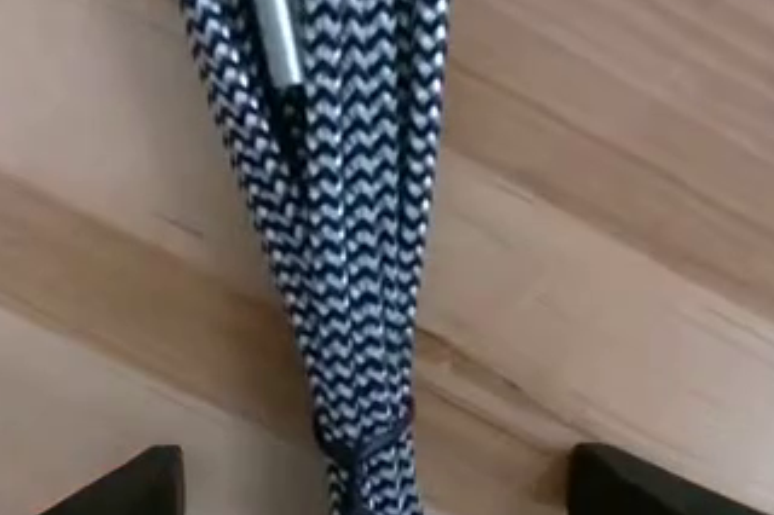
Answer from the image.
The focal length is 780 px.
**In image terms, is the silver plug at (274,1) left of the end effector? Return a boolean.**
True

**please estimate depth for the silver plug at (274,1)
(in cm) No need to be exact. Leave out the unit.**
8

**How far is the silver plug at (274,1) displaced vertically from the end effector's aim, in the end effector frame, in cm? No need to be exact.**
up 6

